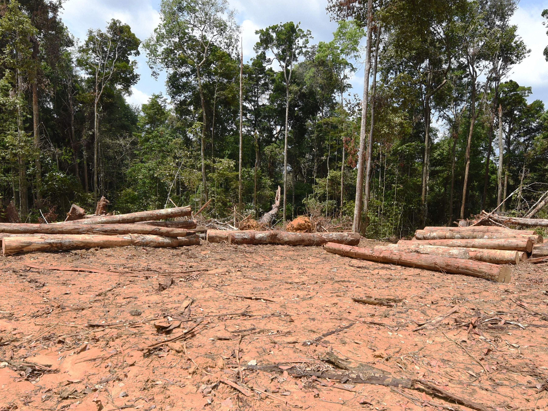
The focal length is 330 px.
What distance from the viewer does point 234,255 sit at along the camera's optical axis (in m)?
8.39

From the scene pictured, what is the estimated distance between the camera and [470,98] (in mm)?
22380

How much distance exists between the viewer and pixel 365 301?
467 centimetres

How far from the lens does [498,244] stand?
7312mm

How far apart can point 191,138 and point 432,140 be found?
60.8ft

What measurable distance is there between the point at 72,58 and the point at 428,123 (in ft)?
79.0

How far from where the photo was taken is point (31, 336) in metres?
3.63

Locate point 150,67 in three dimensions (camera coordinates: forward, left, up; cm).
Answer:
(2170, 798, 911)

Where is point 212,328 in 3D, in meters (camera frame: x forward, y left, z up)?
(3.72, 0.65, -1.33)

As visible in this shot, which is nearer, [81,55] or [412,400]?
[412,400]

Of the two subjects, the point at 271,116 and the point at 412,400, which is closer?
the point at 412,400

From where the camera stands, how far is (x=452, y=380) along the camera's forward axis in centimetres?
277

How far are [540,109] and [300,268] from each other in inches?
1101

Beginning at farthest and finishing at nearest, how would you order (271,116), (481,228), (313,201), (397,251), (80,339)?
(271,116)
(313,201)
(481,228)
(397,251)
(80,339)

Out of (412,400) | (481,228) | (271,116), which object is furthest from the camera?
(271,116)

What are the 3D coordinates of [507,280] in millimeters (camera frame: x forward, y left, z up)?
(5837, -4338, -1373)

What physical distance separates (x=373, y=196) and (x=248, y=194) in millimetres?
8962

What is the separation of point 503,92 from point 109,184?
31.1 meters

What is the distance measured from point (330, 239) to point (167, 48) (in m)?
17.2

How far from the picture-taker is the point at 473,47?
17.8 metres

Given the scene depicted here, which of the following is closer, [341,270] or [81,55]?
[341,270]

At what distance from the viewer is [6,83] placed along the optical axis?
15409 mm

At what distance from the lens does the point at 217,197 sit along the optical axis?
20937 mm
